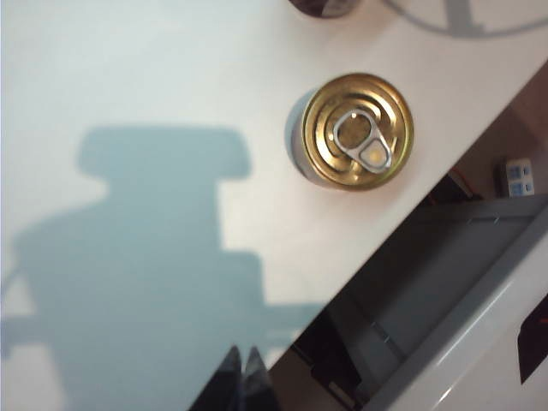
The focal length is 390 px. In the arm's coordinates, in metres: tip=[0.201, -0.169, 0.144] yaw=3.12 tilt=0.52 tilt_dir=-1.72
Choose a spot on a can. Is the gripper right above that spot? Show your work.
Can: pixel (353, 132)
Where the gripper would land: (248, 277)
Gap right in the picture ≈ 0.047 m
Gap up in the picture ≈ 0.075 m
Picture right, in the arm's axes = (cos(yaw), sin(yaw)) = (cos(3.12), sin(3.12)) = (-1.000, 0.022)
Picture up, in the arm's axes = (-sin(yaw), cos(yaw)) = (-0.022, -1.000)
Move = gap right × picture right + gap up × picture up = 0.047 × (-1.000, 0.022) + 0.075 × (-0.022, -1.000) = (-0.049, -0.074) m
New position = tip + move = (0.201, -0.169) + (-0.049, -0.074) = (0.152, -0.243) m
Length of the move = √((-0.049)² + (-0.074)²) = 0.089 m
Lined up (within 0.02 m)? 0.089 ≥ 0.02, so no
